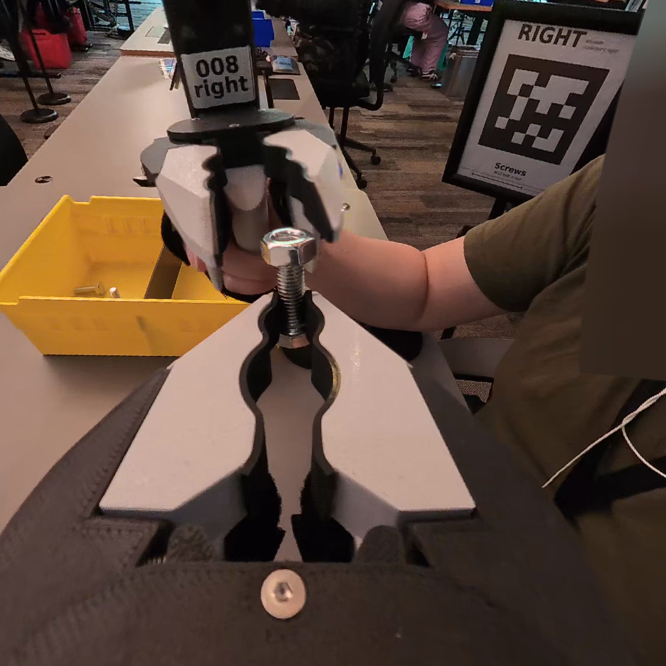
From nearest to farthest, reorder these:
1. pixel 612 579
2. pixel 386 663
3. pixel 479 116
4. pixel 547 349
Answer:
pixel 386 663 < pixel 612 579 < pixel 547 349 < pixel 479 116

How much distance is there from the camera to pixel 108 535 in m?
0.058

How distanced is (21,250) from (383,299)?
1.353 ft

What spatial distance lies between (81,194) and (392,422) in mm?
883

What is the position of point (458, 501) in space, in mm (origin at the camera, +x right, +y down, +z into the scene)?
(21, 29, 68)

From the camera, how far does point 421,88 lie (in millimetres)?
4036

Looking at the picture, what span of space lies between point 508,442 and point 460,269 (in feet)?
0.607

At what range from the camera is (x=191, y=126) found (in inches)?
8.03

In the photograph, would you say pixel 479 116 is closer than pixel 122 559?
No

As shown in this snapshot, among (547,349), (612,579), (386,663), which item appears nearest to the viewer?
(386,663)

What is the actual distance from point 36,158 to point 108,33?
533.4 cm

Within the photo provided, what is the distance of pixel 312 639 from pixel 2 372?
1.682 ft

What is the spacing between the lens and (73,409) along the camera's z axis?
38.0 centimetres

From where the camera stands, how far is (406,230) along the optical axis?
6.719 ft

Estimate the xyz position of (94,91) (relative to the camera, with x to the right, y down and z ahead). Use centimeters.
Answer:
(-78.7, -79.7, 116.8)

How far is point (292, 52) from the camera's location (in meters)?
1.686

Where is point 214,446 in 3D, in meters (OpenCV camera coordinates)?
(-0.024, 0.023, 0.073)

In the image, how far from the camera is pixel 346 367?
9.7cm

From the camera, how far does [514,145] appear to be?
2.471ft

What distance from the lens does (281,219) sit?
0.222 meters

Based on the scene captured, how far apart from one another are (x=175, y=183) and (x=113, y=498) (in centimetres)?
11.9

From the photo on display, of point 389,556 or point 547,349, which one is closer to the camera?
point 389,556
